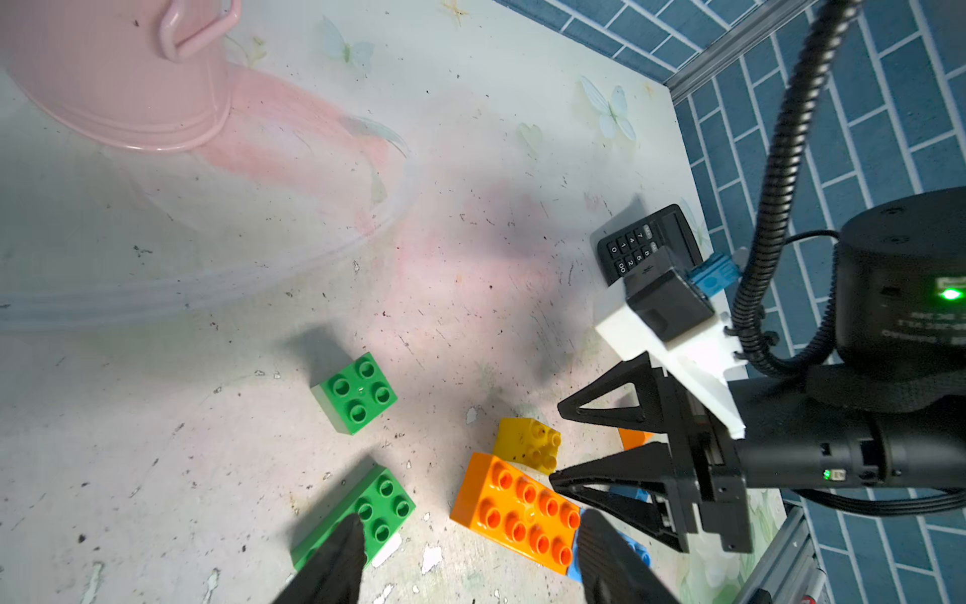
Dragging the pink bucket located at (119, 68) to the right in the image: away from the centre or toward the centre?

toward the centre

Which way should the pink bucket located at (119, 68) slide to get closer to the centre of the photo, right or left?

right

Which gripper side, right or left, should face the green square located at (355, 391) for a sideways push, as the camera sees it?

left

